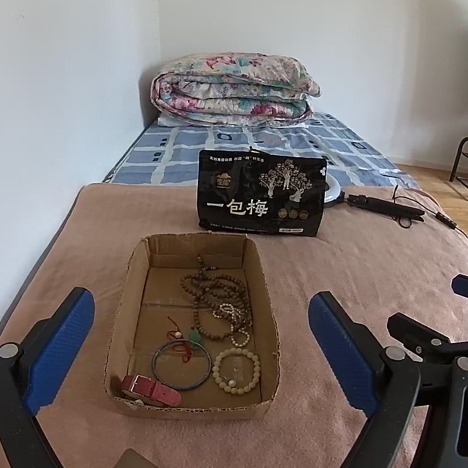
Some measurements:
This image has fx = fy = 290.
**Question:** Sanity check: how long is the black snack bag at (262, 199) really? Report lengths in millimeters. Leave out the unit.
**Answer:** 239

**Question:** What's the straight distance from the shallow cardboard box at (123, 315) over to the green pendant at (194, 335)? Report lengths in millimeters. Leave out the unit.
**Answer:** 93

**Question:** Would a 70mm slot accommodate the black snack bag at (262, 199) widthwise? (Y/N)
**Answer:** N.

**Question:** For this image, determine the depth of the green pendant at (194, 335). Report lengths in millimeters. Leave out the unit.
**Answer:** 344

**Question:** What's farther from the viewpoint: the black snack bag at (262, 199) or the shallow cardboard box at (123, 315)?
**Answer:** black snack bag

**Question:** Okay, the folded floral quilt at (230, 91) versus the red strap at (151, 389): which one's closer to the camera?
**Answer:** red strap

